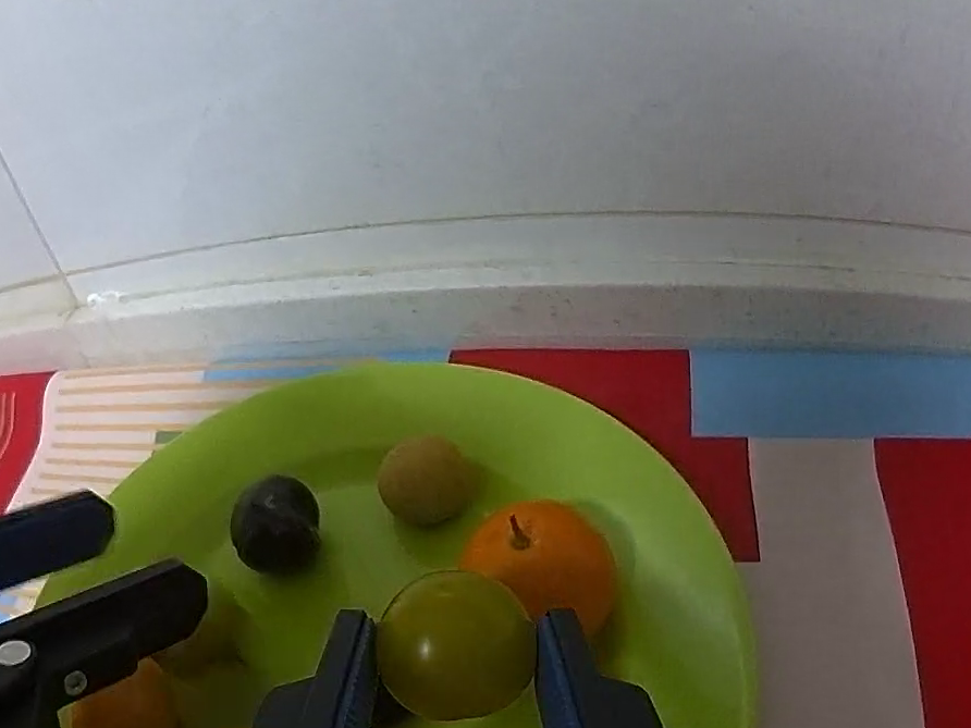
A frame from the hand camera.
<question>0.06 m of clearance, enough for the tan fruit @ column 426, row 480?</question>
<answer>yes</answer>
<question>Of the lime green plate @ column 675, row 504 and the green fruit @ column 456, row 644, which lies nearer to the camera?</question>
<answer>the green fruit</answer>
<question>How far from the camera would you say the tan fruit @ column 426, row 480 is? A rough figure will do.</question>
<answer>approx. 0.20 m</answer>
